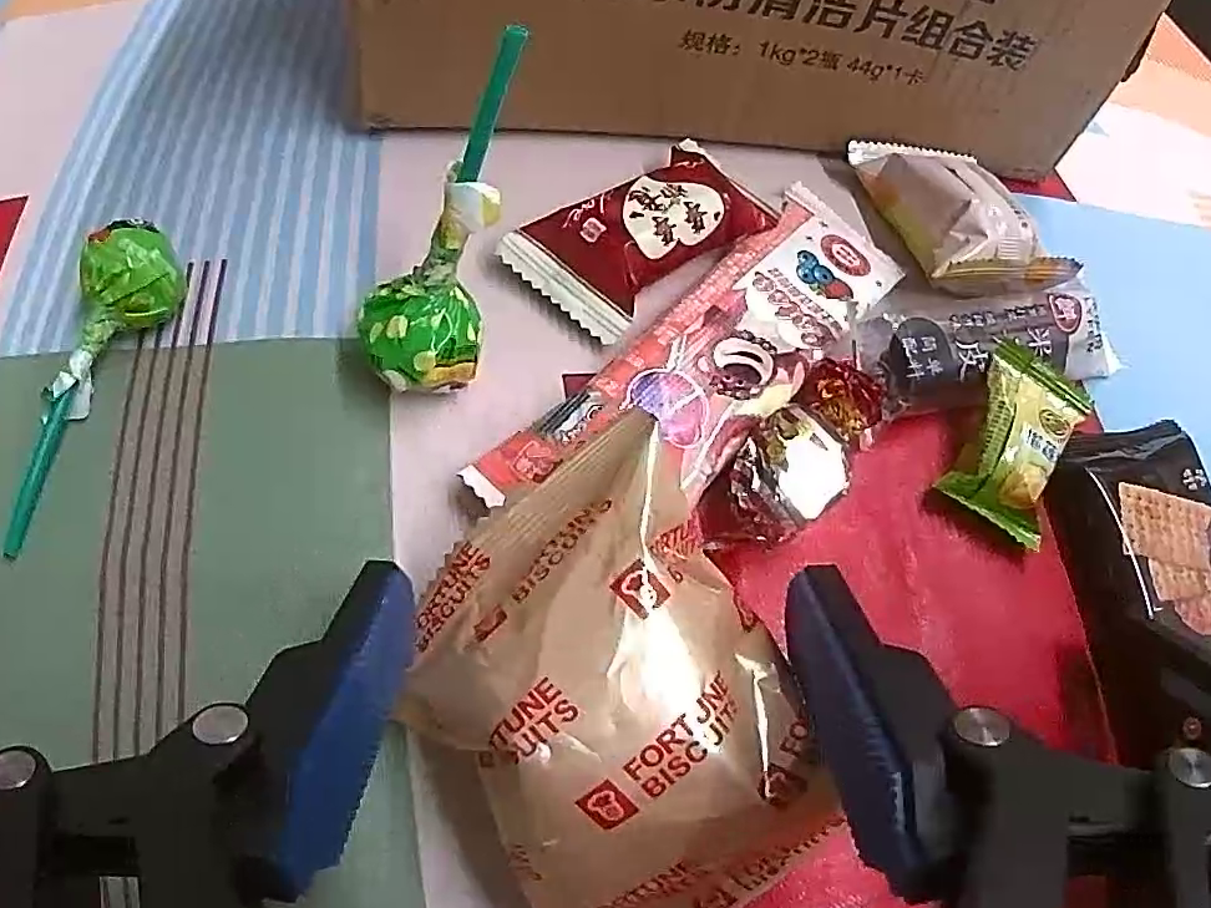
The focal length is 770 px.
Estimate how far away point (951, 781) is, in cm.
6.7
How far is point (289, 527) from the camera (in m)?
0.14
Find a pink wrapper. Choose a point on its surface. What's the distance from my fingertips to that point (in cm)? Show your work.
Where the fingertips would meet: pixel (598, 584), depth ≈ 13.1 cm
Pink wrapper: pixel (729, 354), depth ≈ 16.0 cm
Forward = object depth - fingertip depth = 16.0 - 13.1 = 2.9 cm
Right of the fingertips ≈ 2.8 cm
Down from the fingertips ≈ -4.1 cm
Distance = √(forward² + right² + down²) = √(2.9² + 2.8² + (-4.1)²) = 5.7 cm
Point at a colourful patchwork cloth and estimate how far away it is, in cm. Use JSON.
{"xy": [120, 34], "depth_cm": 21.1}
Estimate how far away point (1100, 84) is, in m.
0.19
